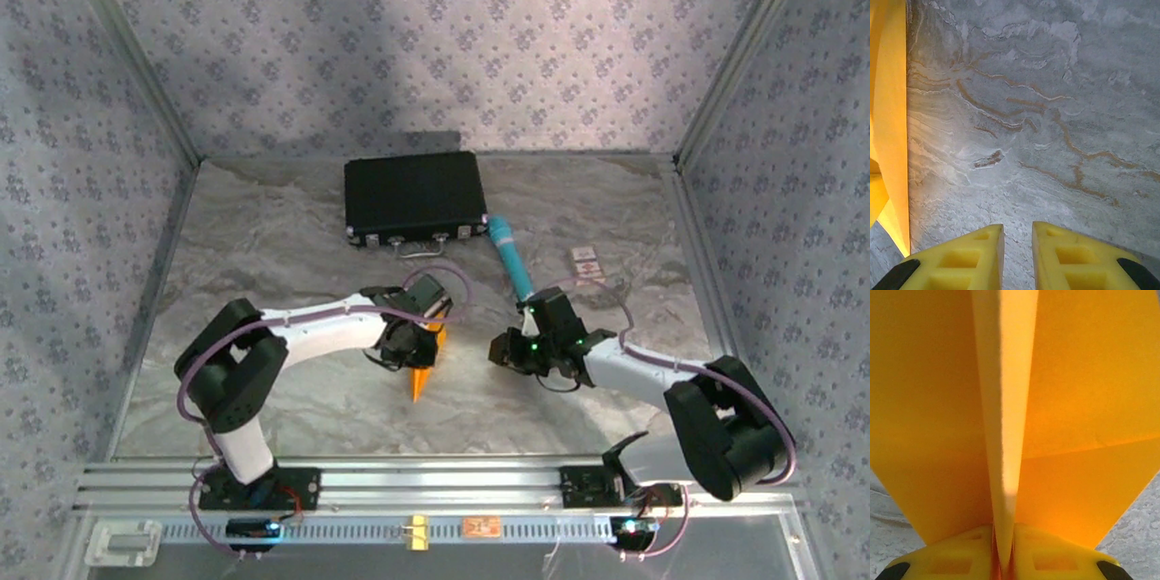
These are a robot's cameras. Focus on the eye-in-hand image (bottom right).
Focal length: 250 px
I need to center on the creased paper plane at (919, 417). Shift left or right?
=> left
